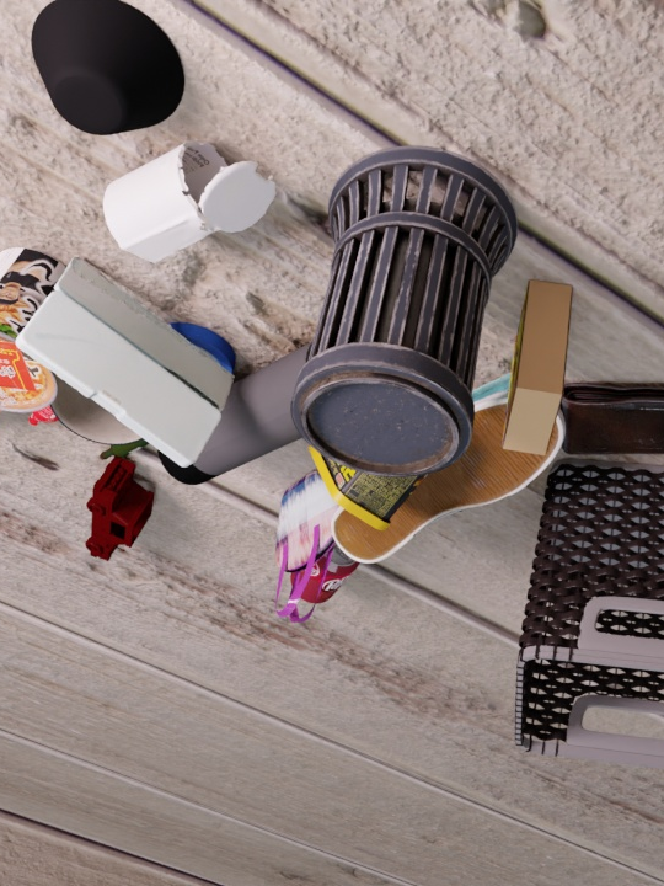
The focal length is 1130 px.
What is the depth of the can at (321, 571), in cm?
143.1
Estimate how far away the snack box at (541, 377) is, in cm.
100.8
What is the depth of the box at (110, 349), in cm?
106.7
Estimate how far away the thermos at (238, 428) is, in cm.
117.7
